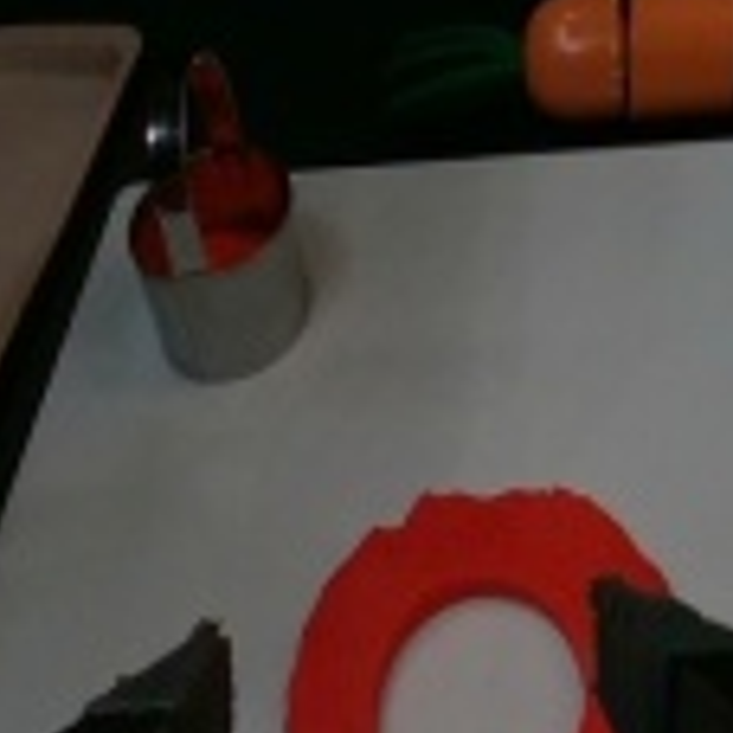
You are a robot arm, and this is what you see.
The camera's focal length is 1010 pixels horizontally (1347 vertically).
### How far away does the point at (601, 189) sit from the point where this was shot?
It's roughly 36.1 centimetres from the lens.

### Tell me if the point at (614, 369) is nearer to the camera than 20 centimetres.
No

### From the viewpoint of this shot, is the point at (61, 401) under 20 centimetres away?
No

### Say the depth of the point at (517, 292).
Estimated at 33.9 centimetres.

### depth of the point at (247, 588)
About 29.0 centimetres from the camera.

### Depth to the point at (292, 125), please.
It's 42.3 centimetres away.

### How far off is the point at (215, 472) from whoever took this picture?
I'd estimate 31.8 centimetres.

